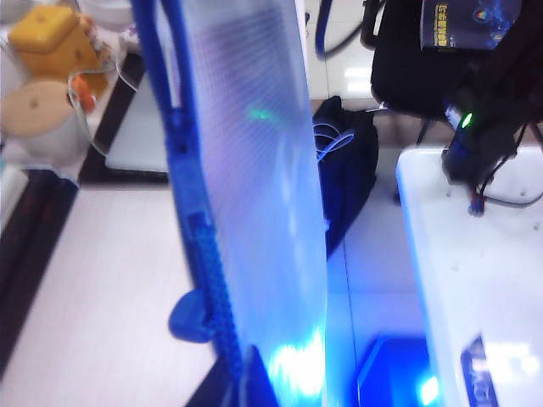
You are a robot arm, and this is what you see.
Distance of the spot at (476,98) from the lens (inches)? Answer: 16.6 inches
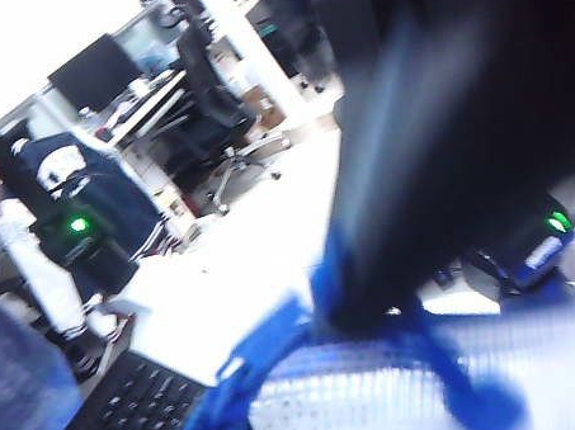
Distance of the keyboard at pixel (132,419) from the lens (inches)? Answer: 25.6 inches
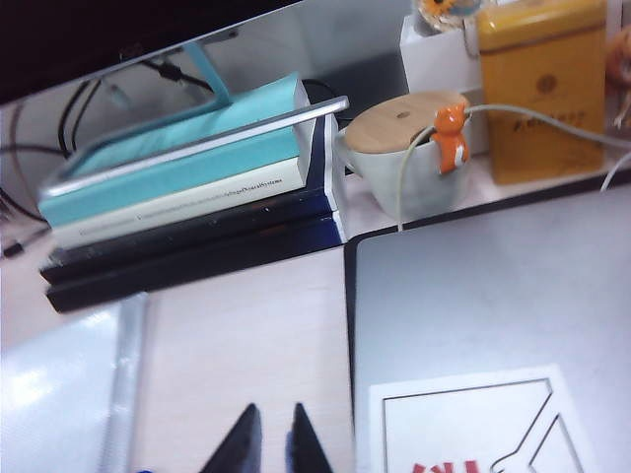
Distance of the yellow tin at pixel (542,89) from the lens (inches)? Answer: 13.2 inches
